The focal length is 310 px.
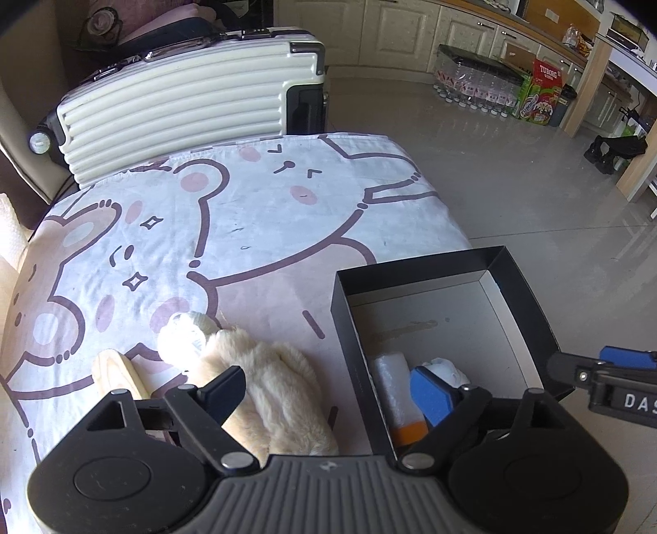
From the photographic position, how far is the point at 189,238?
361 millimetres

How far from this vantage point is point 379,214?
397 mm

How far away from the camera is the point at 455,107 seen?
106.2 cm

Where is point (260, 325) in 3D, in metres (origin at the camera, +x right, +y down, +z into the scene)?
(-0.068, 0.028, 0.305)

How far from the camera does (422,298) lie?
329mm

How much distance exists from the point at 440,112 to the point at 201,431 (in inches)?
51.47

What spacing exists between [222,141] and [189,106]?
94mm

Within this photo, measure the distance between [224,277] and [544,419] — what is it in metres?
0.326

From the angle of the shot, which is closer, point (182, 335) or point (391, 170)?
point (182, 335)

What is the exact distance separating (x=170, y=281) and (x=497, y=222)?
734 millimetres

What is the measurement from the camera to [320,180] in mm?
430

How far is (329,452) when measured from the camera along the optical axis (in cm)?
20.1

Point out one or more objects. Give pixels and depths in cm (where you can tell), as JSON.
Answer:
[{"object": "cream plush toy", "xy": [267, 382], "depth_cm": 21.2}, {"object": "bedsheet", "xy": [255, 230], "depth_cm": 37.1}, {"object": "clear wrapped roll", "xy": [396, 390]}, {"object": "black box", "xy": [522, 284], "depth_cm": 27.9}, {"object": "white suitcase", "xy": [185, 107], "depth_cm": 38.4}, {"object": "white wad", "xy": [446, 368], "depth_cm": 25.1}]

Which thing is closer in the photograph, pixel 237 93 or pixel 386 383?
pixel 386 383

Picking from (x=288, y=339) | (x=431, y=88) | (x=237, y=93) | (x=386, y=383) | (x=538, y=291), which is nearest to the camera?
(x=386, y=383)

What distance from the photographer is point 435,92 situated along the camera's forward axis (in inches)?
44.34

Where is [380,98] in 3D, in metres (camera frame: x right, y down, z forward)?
(0.209, -0.790, 1.012)

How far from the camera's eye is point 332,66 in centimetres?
105.4
